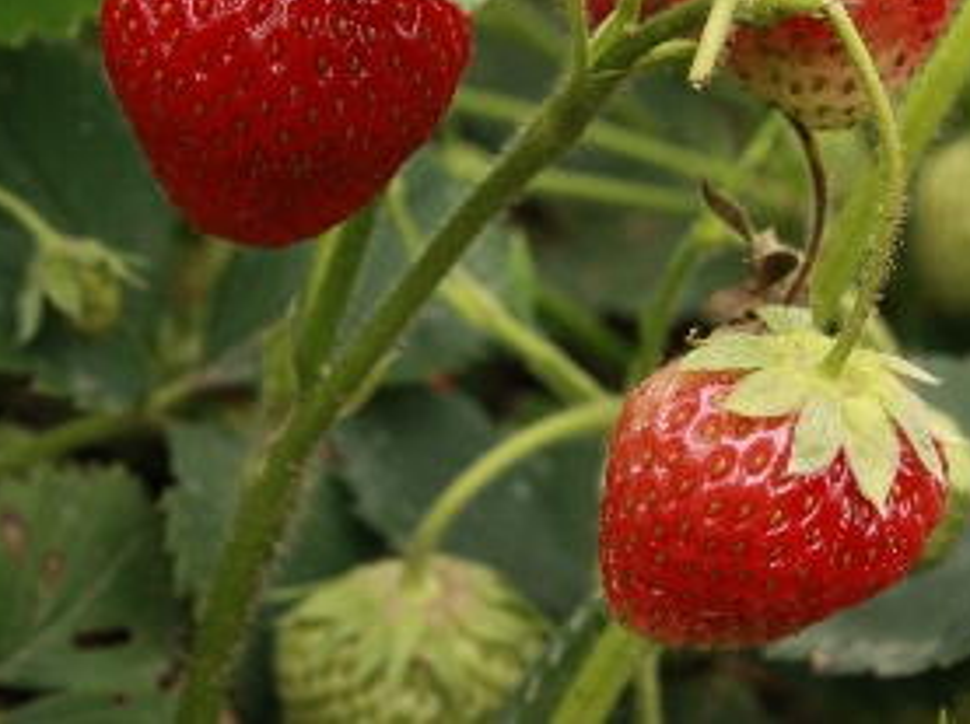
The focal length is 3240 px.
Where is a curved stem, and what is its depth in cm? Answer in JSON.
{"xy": [887, 183], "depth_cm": 28.7}
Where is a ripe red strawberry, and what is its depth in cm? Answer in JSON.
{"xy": [271, 75], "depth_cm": 29.3}
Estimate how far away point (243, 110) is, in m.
0.294
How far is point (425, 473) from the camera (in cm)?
43.0
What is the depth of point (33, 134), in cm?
42.3
